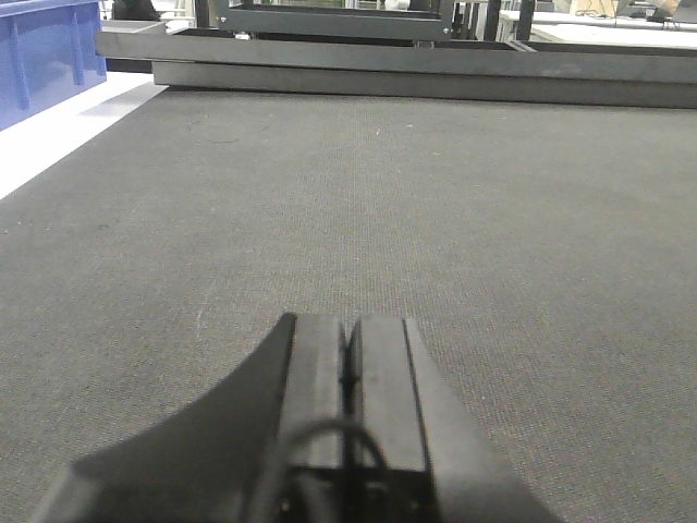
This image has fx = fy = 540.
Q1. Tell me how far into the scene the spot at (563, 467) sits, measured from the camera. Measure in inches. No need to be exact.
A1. 10in.

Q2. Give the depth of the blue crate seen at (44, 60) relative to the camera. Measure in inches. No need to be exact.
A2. 35in.

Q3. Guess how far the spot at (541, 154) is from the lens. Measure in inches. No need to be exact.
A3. 27in.

